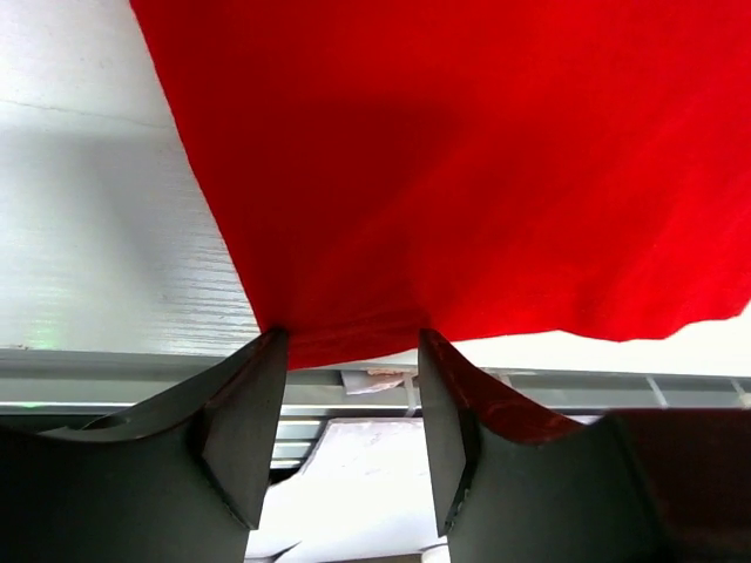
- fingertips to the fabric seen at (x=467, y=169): 0.07 m
